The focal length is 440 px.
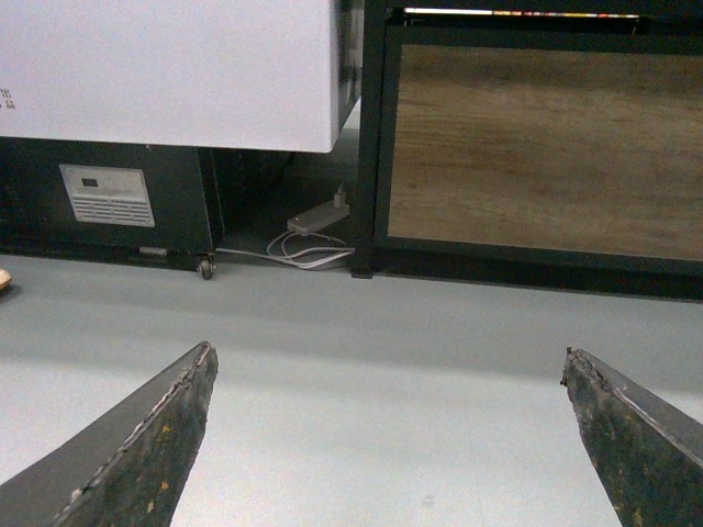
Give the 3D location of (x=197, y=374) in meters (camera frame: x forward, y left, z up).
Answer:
(0.087, 0.031, -0.021)

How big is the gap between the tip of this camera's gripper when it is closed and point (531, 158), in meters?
0.902

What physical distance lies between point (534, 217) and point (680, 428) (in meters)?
0.960

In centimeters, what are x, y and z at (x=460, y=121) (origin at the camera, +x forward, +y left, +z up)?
(87.1, -22.0, 29.2)

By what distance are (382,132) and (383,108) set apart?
48mm

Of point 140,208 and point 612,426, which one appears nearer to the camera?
point 612,426

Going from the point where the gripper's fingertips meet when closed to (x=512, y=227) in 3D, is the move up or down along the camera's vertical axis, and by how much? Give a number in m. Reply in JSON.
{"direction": "up", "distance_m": 0.110}

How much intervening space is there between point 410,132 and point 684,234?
637 mm

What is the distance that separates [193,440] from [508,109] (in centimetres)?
90.1

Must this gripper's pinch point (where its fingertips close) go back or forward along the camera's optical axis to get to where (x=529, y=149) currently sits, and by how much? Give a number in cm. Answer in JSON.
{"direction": "forward", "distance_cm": 78.1}

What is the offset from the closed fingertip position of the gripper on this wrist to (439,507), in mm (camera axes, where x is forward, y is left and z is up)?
(524, -120, -324)

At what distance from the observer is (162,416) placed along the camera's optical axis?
75 millimetres

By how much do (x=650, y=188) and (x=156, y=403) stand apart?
106.4 cm

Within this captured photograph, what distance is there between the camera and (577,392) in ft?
0.311

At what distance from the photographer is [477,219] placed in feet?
3.194

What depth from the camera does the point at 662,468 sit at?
0.237 ft

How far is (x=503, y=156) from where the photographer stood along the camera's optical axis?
2.938 ft

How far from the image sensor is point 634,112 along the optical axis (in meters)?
0.827

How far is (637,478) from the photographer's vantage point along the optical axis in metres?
0.078

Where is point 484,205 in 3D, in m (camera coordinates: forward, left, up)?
(0.956, -0.294, 0.135)

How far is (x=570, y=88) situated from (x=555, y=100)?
3.2 centimetres

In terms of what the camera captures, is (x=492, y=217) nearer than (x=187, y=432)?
No

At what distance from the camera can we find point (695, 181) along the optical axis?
0.879m

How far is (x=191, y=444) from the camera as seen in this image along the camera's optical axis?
87 millimetres

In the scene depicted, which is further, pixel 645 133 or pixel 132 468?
pixel 645 133
